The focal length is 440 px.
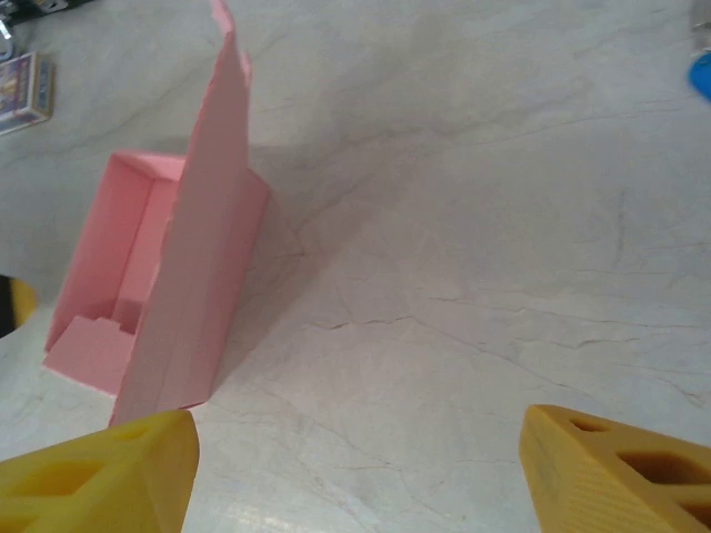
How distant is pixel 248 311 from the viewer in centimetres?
29.2

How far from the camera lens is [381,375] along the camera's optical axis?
25.7 cm

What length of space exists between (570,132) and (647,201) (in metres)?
0.057

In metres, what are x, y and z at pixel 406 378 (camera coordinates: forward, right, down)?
(0.253, 0.032, 0.064)

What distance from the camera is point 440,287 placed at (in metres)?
0.257

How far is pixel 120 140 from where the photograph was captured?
361 mm

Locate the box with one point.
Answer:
(178, 278)

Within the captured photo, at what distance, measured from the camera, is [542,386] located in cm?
23.1

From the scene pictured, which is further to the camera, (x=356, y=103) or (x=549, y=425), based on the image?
(x=356, y=103)

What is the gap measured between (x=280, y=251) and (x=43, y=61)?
1.017 ft

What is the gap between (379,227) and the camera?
276 millimetres

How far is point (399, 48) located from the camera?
29.8 cm

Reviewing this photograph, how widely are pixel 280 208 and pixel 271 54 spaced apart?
0.410 feet

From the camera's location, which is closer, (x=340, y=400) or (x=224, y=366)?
(x=340, y=400)

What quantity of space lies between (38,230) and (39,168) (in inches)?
2.33

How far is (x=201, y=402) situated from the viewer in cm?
28.4

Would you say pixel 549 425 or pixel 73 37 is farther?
pixel 73 37

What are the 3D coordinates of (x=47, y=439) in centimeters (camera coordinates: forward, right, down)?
(32.1, -22.5, 12.7)
